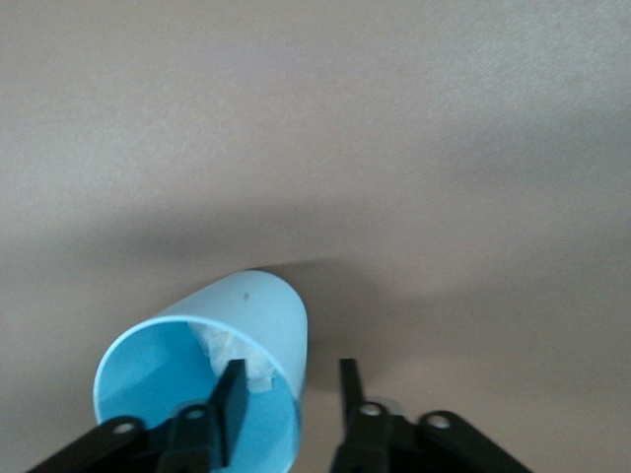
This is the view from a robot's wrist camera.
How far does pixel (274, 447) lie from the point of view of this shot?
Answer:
About 15.0 cm
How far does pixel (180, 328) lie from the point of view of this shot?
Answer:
About 18.6 cm
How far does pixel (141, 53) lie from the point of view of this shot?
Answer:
About 18.1 cm
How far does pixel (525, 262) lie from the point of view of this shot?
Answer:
About 18.2 cm
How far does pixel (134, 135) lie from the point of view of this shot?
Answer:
About 19.0 cm
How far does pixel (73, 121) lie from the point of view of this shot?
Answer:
About 19.2 cm
